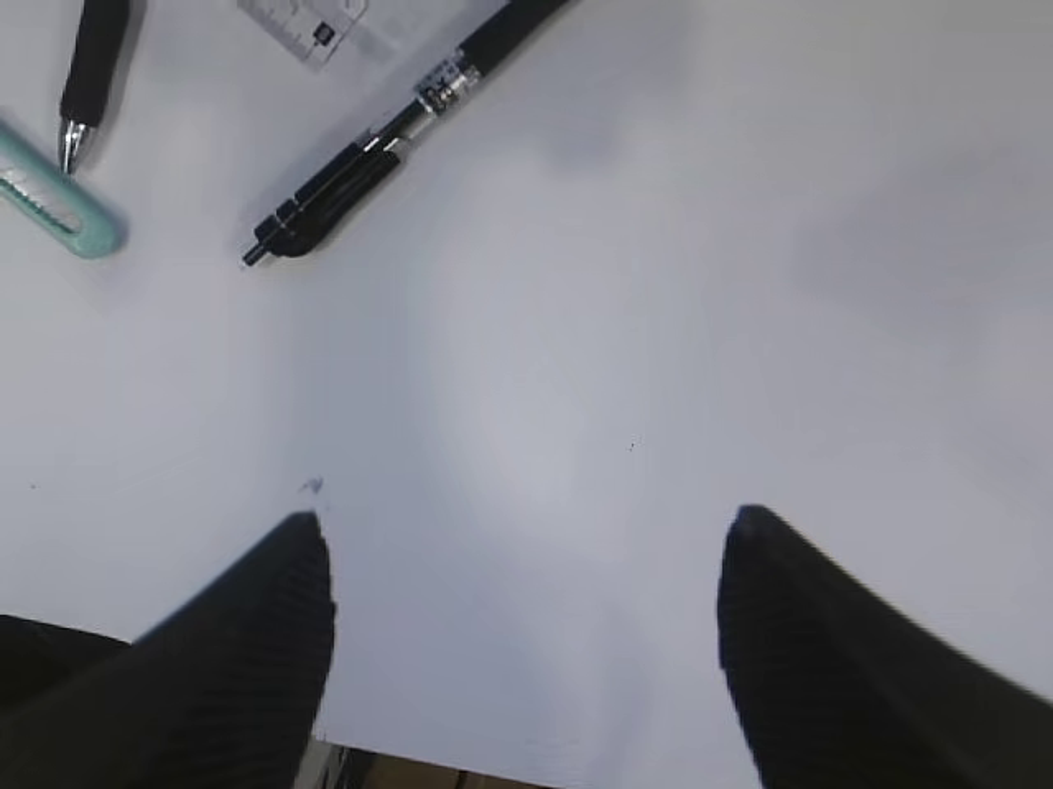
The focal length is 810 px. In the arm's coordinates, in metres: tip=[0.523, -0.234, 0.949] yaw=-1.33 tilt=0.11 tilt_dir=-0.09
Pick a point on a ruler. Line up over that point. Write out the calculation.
Ruler: at (308, 28)
Going straight down, the gripper lands at: (497, 289)
Gap right in the image ≈ -0.053 m
Gap up in the image ≈ 0.079 m
Image right, in the arm's axes = (cos(yaw), sin(yaw)) = (cos(-1.33), sin(-1.33)) = (0.238, -0.971)
Image up, in the arm's axes = (-sin(yaw), cos(yaw)) = (0.971, 0.238)
Move = gap right · image right + gap up · image up = -0.053 · (0.238, -0.971) + 0.079 · (0.971, 0.238) = (0.064, 0.070) m
Target = tip + move = (0.523, -0.234) + (0.064, 0.070) = (0.587, -0.164) m
Distance to move = √(0.064² + 0.070²) = 0.095 m
Already lined up (within 0.02 m)? 0.095 ≥ 0.02, so no
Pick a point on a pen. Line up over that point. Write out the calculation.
Pen: at (78, 110)
Going straight down, the gripper lands at: (497, 289)
Gap right in the image ≈ -0.123 m
Gap up in the image ≈ 0.056 m
Image right, in the arm's axes = (cos(yaw), sin(yaw)) = (cos(-1.33), sin(-1.33)) = (0.238, -0.971)
Image up, in the arm's axes = (-sin(yaw), cos(yaw)) = (0.971, 0.238)
Move = gap right · image right + gap up · image up = -0.123 · (0.238, -0.971) + 0.056 · (0.971, 0.238) = (0.025, 0.133) m
Target = tip + move = (0.523, -0.234) + (0.025, 0.133) = (0.548, -0.101) m
Distance to move = √(0.025² + 0.133²) = 0.135 m
Already lined up (within 0.02 m)? 0.135 ≥ 0.02, so no
